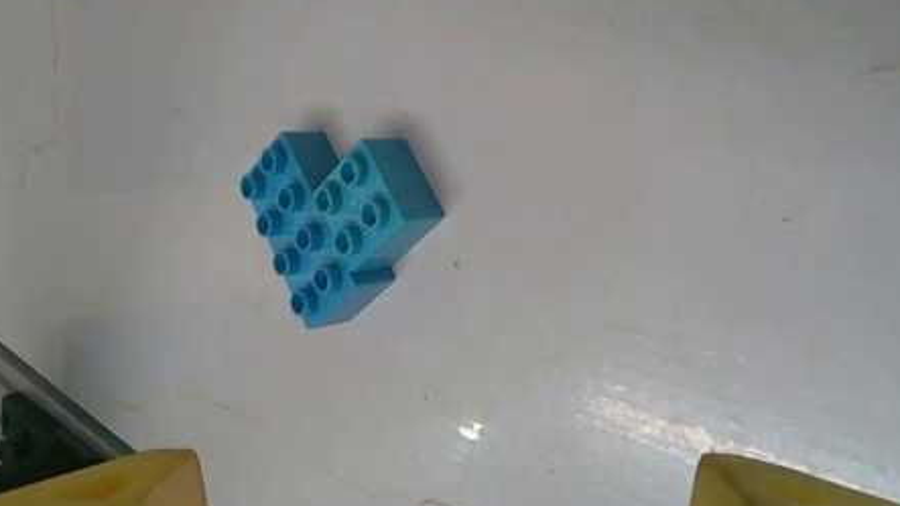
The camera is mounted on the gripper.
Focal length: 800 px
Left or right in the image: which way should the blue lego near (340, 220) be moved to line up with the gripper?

Right

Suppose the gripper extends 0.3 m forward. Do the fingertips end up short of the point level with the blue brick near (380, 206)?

No

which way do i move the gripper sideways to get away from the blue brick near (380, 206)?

Right

